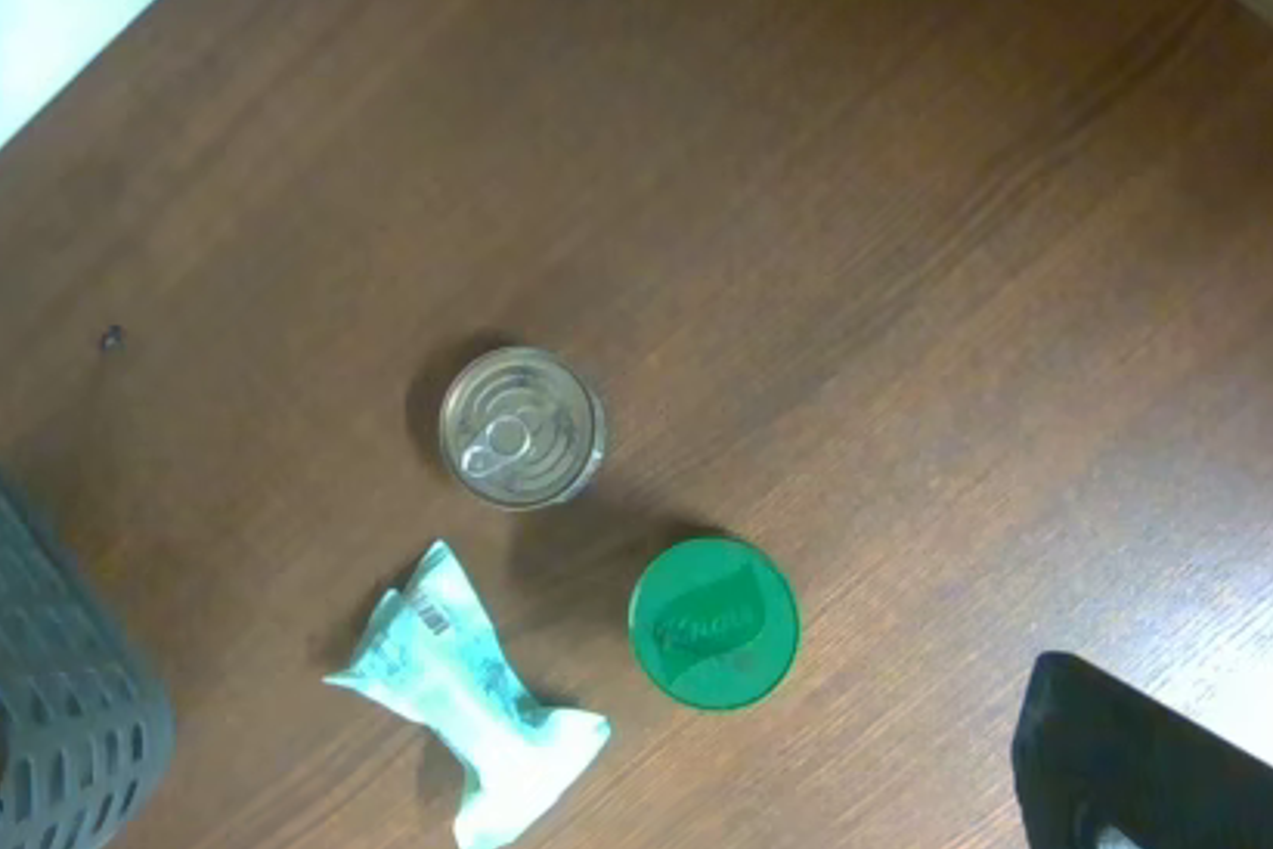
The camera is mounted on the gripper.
Q1. Quick check: width of the green-lidded jar at pixel x=713, y=615?
A1. 65 mm

